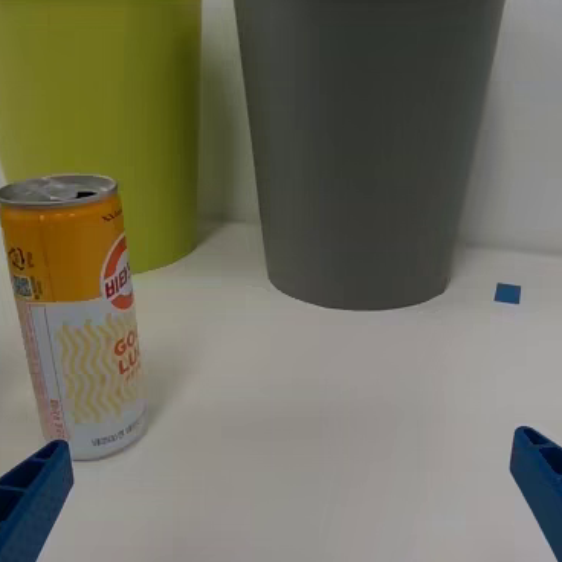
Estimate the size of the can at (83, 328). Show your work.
Actual span ≈ 14.0 cm
Opposite edges: (53, 175), (108, 456)
Span in the image = √((108 - 53)² + (456 - 175)²) = 286 px
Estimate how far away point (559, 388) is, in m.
0.36
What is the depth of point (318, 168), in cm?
41.7
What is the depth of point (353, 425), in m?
0.33
